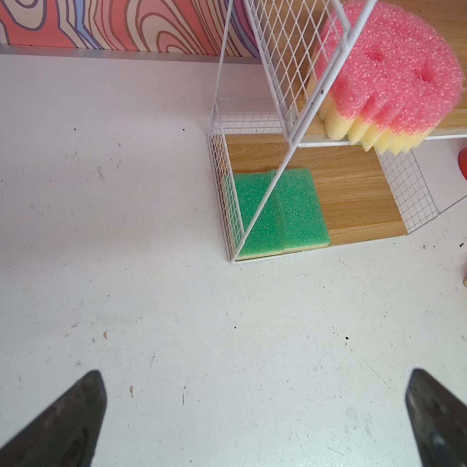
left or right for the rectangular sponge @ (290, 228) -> right
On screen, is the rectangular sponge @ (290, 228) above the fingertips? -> yes
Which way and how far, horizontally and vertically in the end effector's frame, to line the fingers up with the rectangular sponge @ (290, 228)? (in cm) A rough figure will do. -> right by 5, down by 12
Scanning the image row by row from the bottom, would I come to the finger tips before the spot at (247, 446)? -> no
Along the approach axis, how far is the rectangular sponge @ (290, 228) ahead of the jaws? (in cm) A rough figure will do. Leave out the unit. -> 30
